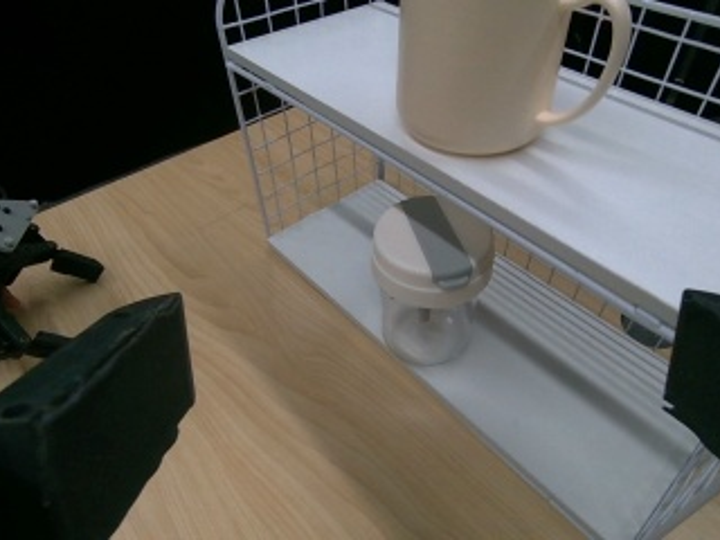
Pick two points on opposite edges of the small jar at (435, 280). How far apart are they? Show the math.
Real size ≈ 7.2 cm
Endpoints: (373, 276), (485, 284)
Size in the image = √((485 - 373)² + (284 - 276)²) = 112 px
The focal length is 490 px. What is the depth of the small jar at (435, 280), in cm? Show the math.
Distance from the camera = focal length · real size / size in the image = 490 · 7.2 / 112 = 31.5 cm
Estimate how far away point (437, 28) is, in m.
0.213
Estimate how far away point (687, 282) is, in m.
0.194
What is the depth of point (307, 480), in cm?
34.1
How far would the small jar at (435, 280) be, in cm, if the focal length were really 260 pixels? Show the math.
Distance from the camera = focal length · real size / size in the image = 260 · 7.2 / 112 = 16.7 cm
